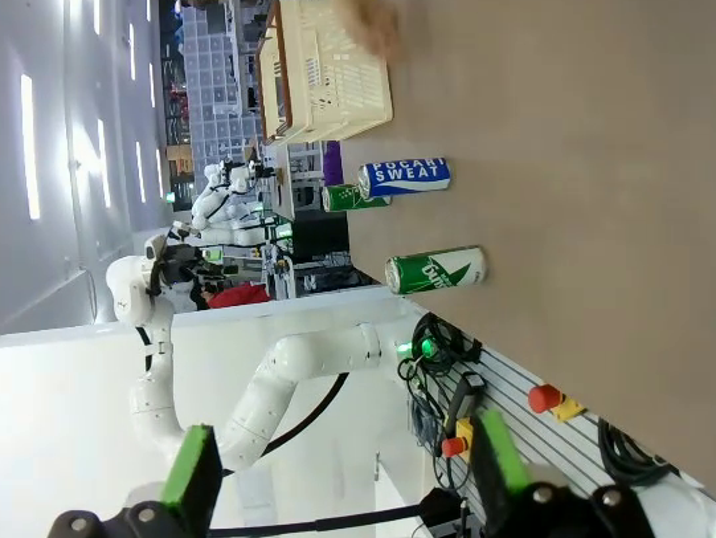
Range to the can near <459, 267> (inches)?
Depth: 24.4 inches.
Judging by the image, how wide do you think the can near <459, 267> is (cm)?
4.9 centimeters
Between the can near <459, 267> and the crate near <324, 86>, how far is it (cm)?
Close to 43.5 centimeters.
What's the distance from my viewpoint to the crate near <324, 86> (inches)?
About 32.9 inches from the camera.
